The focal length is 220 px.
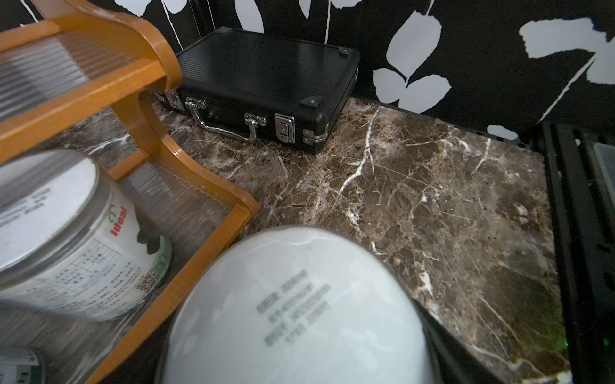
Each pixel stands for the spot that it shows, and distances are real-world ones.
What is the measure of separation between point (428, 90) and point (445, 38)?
8.0 centimetres

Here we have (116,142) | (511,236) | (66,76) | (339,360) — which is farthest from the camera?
(116,142)

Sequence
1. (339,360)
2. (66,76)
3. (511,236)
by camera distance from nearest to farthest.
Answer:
(339,360) < (66,76) < (511,236)

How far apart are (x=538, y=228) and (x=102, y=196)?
403 mm

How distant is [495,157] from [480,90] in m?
0.132

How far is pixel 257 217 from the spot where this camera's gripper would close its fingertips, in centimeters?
16.5

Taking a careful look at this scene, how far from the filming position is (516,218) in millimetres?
245

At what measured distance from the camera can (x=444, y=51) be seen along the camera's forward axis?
1.165 feet

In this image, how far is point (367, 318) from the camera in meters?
0.068

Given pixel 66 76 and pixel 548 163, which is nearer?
pixel 66 76

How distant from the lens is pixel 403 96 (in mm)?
433

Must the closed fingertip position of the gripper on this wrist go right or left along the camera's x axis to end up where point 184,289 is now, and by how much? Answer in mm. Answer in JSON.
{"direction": "left", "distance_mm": 100}

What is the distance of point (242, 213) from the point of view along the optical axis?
0.227 m

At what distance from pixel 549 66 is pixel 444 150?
18.3 centimetres

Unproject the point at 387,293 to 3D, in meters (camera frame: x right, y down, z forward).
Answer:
(0.029, 0.035, 0.074)

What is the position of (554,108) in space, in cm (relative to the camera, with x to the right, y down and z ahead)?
(38.8, -11.2, 33.0)

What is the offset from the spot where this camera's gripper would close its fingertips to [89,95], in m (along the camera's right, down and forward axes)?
(-0.114, -0.096, 0.019)

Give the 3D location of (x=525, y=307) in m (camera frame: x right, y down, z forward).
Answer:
(0.201, 0.102, 0.193)

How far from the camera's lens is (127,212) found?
0.158m

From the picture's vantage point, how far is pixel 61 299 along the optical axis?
0.132m

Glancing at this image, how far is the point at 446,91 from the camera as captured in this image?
38.8 cm

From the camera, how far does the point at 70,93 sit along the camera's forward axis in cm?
11.5

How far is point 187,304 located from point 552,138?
1.636 feet

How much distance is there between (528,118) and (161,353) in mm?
527

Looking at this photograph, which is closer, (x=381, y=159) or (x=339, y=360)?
(x=339, y=360)

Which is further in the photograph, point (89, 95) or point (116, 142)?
point (116, 142)

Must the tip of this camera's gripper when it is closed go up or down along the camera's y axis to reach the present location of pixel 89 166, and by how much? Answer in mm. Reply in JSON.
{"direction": "up", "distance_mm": 62}
